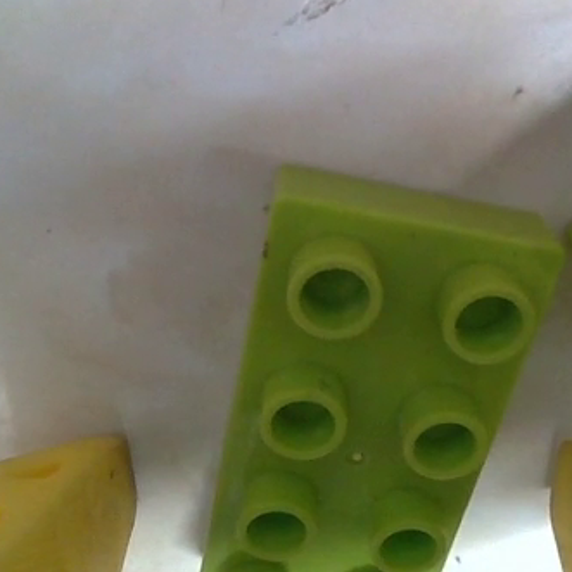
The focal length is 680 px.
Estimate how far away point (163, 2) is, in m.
0.069
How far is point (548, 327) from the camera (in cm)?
8.6
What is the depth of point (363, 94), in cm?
7.4
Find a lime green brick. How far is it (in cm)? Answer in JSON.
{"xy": [386, 320], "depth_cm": 7.3}
